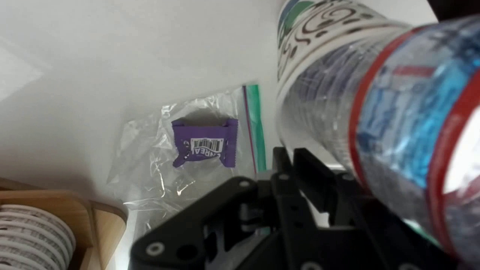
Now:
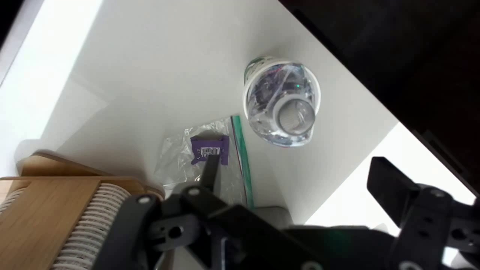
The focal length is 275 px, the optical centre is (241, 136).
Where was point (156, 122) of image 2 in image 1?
[108, 91]
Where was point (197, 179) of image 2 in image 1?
[183, 193]
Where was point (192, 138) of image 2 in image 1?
[174, 123]
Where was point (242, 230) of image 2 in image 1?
on the gripper
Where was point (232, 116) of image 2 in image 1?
[246, 85]
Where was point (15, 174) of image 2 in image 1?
out of view
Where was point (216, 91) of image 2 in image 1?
[221, 37]
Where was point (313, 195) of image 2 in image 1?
hidden
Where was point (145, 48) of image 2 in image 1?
out of view
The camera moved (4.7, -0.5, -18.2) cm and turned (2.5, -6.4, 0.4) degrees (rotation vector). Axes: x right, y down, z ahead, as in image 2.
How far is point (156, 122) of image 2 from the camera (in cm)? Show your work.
Match in image 1: (108, 91)
Lens distortion: small
Corrected for the turn = (108, 91) rotated by (-2.5, 6.4, -0.4) degrees = (145, 106)
Shift in y = 106 - 122 = -16 px
Pixels from centre = 106 - 136 = -30 px
Depth = (focal length × move down - pixels from centre × move ahead) / shift = (275 × (-0.5) - (-30) × (-18.2)) / (-16) = (-137.5 - 546) / (-16) = -683.5 / (-16) = 42.7 cm
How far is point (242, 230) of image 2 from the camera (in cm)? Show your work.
Match in image 1: it moves with the camera, so can't triangulate
Estimated depth ≈ 8.6 cm
